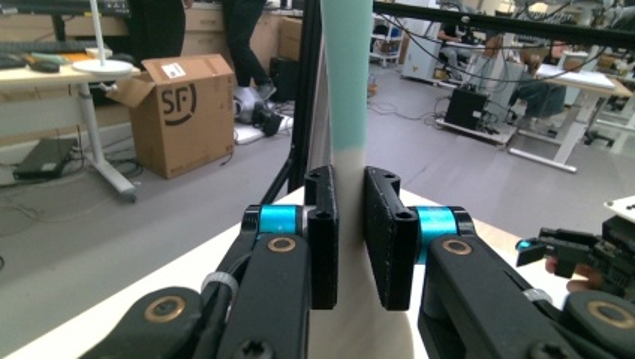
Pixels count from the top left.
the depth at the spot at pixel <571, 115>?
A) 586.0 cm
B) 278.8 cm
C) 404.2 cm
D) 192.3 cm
B

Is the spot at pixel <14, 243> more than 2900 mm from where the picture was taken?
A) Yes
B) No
B

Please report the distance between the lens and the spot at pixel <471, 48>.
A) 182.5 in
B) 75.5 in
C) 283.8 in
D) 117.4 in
A

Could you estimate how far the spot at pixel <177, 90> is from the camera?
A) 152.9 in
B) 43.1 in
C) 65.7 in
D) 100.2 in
C

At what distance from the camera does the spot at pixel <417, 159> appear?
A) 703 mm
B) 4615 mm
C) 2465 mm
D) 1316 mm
C

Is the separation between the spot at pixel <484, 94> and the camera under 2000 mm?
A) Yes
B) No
B

